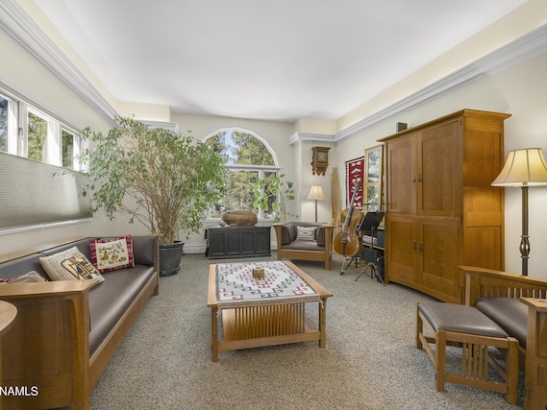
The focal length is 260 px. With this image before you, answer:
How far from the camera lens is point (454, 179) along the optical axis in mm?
2682

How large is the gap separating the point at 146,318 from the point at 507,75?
4.31m

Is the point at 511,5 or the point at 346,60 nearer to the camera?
the point at 511,5

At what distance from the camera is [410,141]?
128 inches

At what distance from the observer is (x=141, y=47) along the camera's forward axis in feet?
10.4

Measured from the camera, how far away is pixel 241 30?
2846 mm

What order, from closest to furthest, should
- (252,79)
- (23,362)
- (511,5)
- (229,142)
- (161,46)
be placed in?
(23,362) < (511,5) < (161,46) < (252,79) < (229,142)

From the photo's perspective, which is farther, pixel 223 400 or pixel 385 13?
pixel 385 13

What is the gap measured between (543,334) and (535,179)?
128 cm

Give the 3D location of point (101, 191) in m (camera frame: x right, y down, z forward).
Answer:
(-2.30, -0.18, 3.41)

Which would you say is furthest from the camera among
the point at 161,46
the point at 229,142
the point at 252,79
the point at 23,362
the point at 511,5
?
the point at 229,142

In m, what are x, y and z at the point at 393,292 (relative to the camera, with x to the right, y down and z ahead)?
(1.49, 1.09, 3.27)

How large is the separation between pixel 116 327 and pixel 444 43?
4.33 metres

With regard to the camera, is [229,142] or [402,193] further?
[229,142]

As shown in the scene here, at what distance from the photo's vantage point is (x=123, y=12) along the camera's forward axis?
8.38ft

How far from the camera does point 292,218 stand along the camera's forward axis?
599 cm

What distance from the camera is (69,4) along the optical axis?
2.44m

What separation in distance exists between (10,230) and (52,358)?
140 cm

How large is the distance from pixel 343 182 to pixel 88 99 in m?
4.63

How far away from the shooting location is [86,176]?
3.50m

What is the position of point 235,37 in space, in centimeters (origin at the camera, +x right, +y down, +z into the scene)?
(-44, -192, 298)

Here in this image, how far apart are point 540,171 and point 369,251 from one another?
7.54ft

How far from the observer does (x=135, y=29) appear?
2824mm
